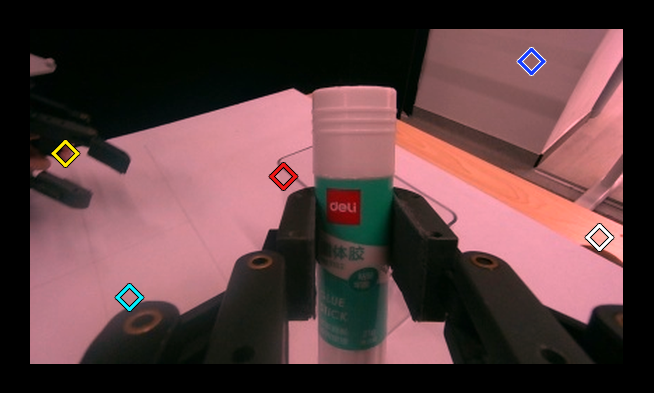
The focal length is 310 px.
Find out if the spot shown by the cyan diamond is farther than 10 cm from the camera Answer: Yes.
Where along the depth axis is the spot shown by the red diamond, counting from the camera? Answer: 24 cm.
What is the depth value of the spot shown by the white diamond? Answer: 34 cm.
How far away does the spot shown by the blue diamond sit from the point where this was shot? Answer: 134 cm.
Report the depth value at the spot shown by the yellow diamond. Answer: 32 cm.
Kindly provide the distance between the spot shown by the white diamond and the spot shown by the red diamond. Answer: 36 cm.
